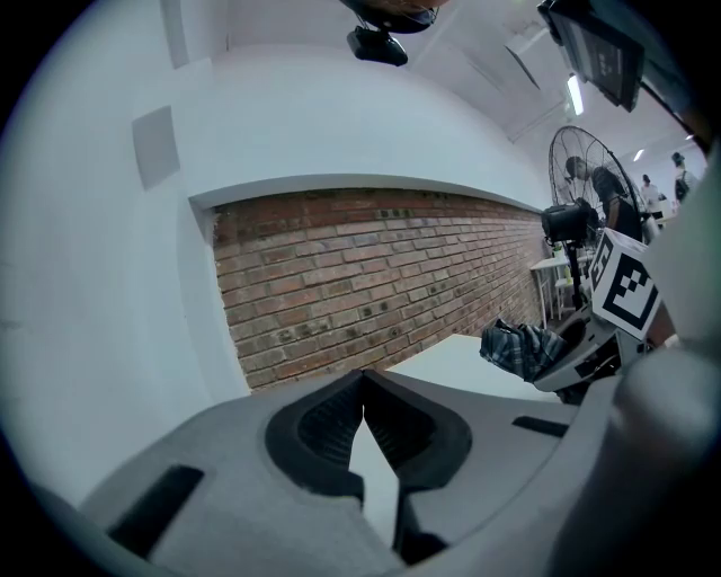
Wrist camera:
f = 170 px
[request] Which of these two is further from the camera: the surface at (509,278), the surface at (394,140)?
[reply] surface at (509,278)
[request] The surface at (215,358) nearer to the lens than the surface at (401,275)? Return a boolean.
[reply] True
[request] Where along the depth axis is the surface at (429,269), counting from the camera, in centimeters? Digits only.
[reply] 82.1
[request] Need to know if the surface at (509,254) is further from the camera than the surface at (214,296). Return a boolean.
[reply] True
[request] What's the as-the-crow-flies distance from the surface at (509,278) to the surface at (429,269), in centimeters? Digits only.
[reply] 92.3
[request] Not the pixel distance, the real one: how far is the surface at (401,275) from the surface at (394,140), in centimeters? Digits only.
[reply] 66.7
